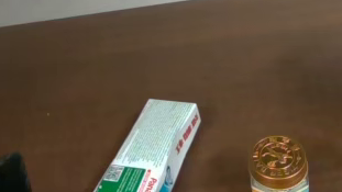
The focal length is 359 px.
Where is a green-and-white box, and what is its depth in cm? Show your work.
Location: (146, 179)
Edge pixels: (117, 152), (178, 177)
Size in the image = sqrt((178 - 117)^2 + (177 - 152)^2) = 66 px
Real size: about 5.3 cm
Depth = focal length * real size / size in the image = 359 * 5.3 / 66 = 28.8 cm
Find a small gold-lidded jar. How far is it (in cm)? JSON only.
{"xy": [279, 176], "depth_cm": 23.0}
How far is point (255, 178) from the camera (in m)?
0.24
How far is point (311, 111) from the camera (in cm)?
34.5
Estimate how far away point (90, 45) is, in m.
0.54
